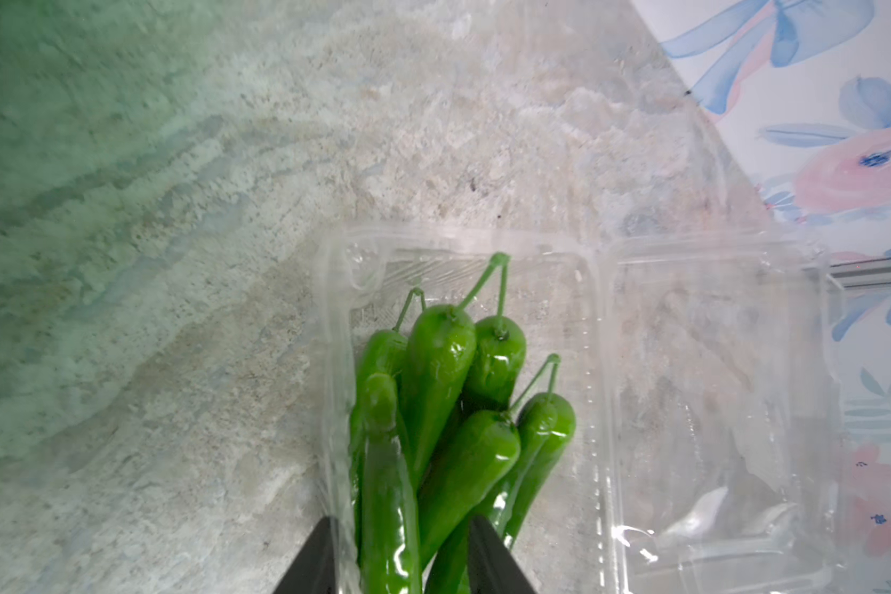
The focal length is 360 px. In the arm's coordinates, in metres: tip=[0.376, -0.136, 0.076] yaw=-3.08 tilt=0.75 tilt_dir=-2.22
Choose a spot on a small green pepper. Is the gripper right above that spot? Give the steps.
Small green pepper: pixel (478, 456)
Spot straight below the gripper: (358, 490)
Gap right in the picture ≈ 0.036 m
Gap up in the picture ≈ 0.010 m
Picture right, in the arm's axes = (cos(yaw), sin(yaw)) = (cos(-3.08), sin(-3.08)) = (-0.998, -0.062)
Picture up, in the arm's axes = (-sin(yaw), cos(yaw)) = (0.062, -0.998)
Move = gap right × picture right + gap up × picture up = 0.036 × (-0.998, -0.062) + 0.010 × (0.062, -0.998) = (-0.035, -0.012) m
Goal = tip + move = (0.376, -0.136) + (-0.035, -0.012) = (0.341, -0.148) m
Distance to move = √((-0.035)² + (-0.012)²) = 0.037 m
Lined up (within 0.02 m)? 0.037 ≥ 0.02, so no
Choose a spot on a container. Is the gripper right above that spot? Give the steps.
Container: pixel (681, 518)
Spot straight below the gripper: (358, 490)
Gap right in the picture ≈ 0.300 m
Gap up in the picture ≈ -0.085 m
Picture right, in the arm's axes = (cos(yaw), sin(yaw)) = (cos(-3.08), sin(-3.08)) = (-0.998, -0.062)
Picture up, in the arm's axes = (-sin(yaw), cos(yaw)) = (0.062, -0.998)
Move = gap right × picture right + gap up × picture up = 0.300 × (-0.998, -0.062) + (-0.085) × (0.062, -0.998) = (-0.305, 0.066) m
Goal = tip + move = (0.376, -0.136) + (-0.305, 0.066) = (0.071, -0.070) m
Distance to move = √((-0.305)² + 0.066²) = 0.312 m
Lined up (within 0.02 m)? 0.312 ≥ 0.02, so no
